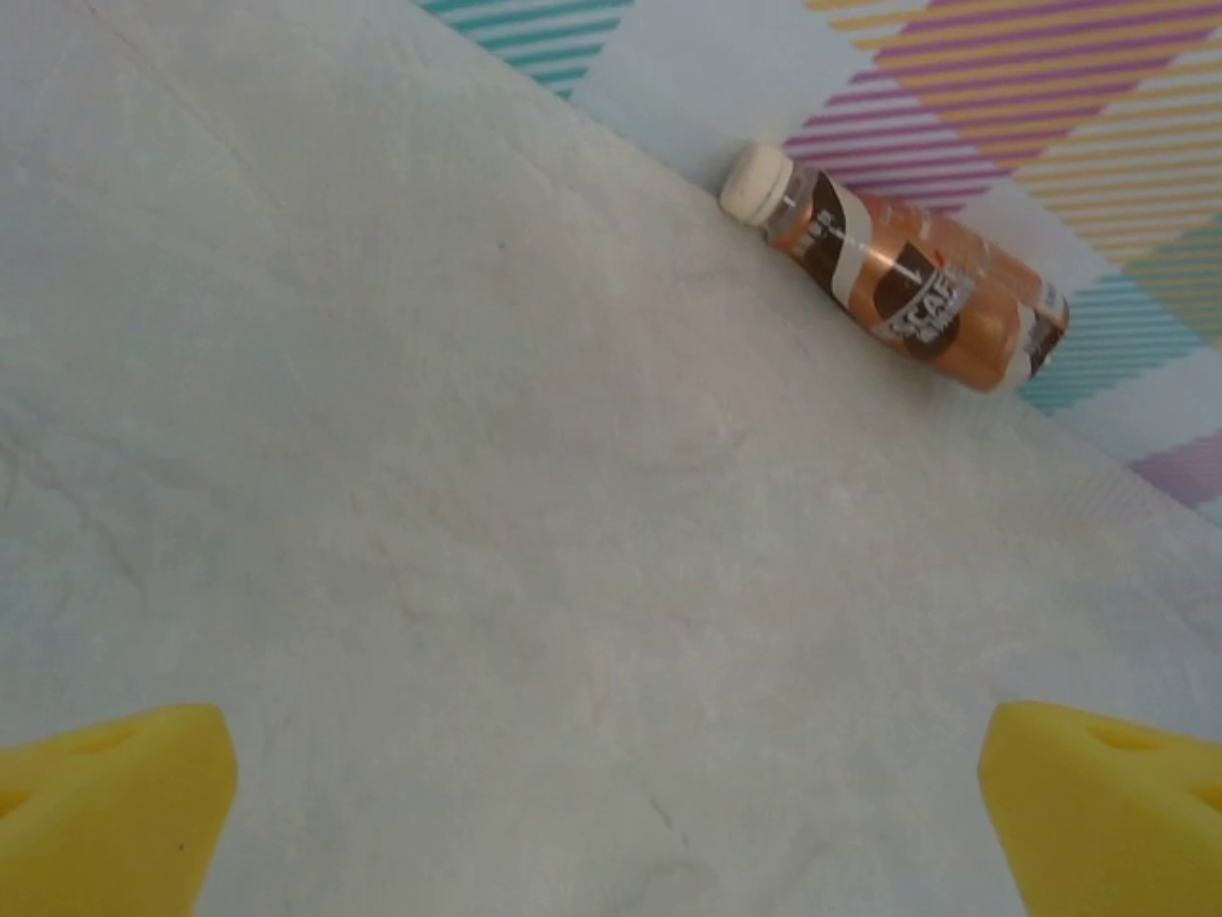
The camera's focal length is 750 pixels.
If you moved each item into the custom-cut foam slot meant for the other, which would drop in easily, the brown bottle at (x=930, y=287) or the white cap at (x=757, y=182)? The white cap.
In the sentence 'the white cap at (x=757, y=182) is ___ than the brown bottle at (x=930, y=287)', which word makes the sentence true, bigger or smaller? Smaller.
